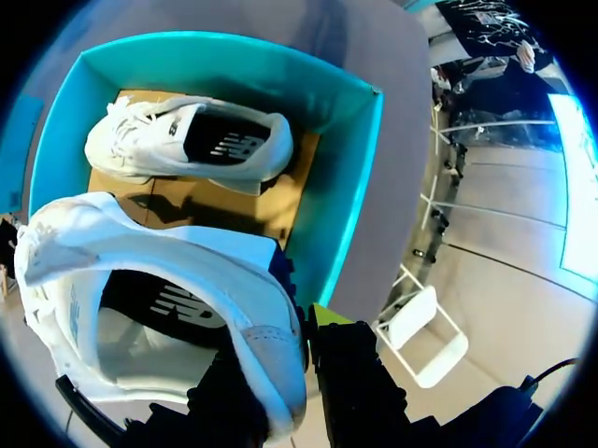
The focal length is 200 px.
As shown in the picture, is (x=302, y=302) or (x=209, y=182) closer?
(x=302, y=302)

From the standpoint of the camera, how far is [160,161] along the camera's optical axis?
13.3 cm

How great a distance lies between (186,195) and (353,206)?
212 millimetres

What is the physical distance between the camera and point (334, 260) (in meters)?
0.153

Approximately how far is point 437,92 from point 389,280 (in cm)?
188.4

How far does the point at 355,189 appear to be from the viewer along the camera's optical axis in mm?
148

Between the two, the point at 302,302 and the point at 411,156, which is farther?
the point at 411,156

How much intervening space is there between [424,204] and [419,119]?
124.8cm

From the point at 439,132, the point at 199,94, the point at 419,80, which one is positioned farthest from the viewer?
the point at 439,132

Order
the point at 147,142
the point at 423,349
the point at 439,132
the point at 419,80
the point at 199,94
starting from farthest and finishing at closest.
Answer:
1. the point at 439,132
2. the point at 423,349
3. the point at 419,80
4. the point at 199,94
5. the point at 147,142

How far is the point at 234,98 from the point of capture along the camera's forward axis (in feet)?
0.682

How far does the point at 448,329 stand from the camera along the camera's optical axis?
0.909 metres

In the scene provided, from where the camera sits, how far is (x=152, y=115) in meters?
0.127

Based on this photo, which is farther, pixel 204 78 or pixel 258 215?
pixel 258 215

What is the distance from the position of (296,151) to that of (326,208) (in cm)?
11.7

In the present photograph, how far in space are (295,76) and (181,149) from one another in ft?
0.389

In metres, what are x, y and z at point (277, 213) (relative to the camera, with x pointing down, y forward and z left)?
(-0.021, 0.270, 0.028)

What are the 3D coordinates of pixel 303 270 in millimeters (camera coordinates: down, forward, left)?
(44, 206, -6)

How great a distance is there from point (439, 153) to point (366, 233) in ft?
5.300

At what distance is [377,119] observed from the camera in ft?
0.456

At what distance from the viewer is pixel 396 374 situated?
111.4 cm

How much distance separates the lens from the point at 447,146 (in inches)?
51.72

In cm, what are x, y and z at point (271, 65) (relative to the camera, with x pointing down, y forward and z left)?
(-14.6, 13.1, 2.3)
